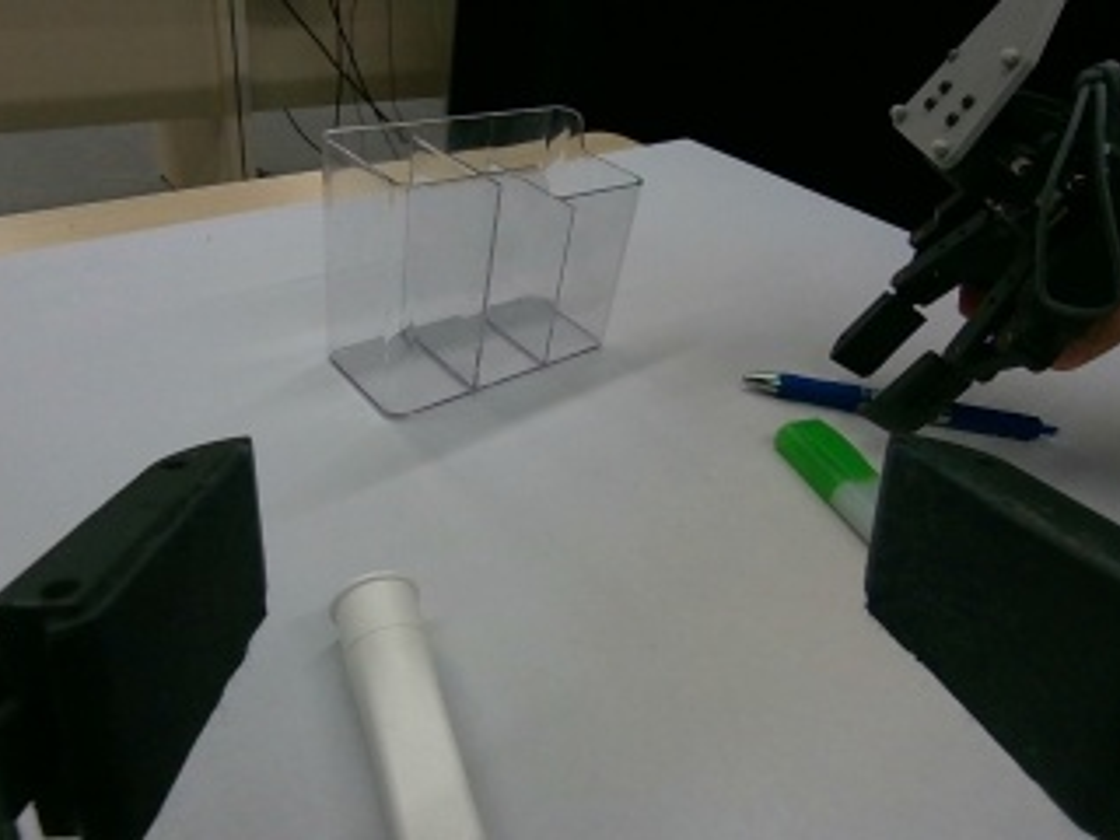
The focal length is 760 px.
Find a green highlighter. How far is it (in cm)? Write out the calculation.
Location: (813, 446)
Opposite edges: (817, 491), (856, 452)
Apparent span = √((856 - 817)² + (491 - 452)²) = 55 px
Real span ≈ 2.4 cm
Depth = focal length × real span / apparent span = 760 × 2.4 / 55 = 33.2 cm
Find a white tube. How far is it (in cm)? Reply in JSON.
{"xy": [376, 603], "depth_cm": 21.6}
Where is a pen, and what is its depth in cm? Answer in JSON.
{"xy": [838, 393], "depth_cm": 36.0}
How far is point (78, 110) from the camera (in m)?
1.55
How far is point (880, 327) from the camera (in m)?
0.36
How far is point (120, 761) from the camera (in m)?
0.06
